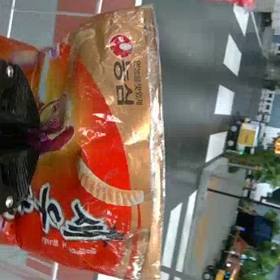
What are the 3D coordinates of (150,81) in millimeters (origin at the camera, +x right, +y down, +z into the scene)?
(6, -30, 166)

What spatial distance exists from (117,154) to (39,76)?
65 millimetres

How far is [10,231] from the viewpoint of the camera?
173 mm

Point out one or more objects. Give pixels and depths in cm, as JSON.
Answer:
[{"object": "orange-and-gold foil snack bag", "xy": [121, 145], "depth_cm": 16.4}]

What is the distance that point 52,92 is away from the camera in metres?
0.174

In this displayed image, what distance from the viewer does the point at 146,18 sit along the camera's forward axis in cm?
16.8

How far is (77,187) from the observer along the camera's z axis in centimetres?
16.4

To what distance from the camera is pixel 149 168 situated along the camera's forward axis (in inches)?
6.58

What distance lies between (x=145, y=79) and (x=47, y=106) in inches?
2.16

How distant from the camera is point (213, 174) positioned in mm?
5720

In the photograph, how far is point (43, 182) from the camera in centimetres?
16.7

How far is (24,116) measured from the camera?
0.519ft

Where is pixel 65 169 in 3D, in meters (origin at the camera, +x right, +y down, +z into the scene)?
(-0.038, 0.015, 0.165)

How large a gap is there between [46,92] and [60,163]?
0.042 m

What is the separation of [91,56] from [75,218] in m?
0.083
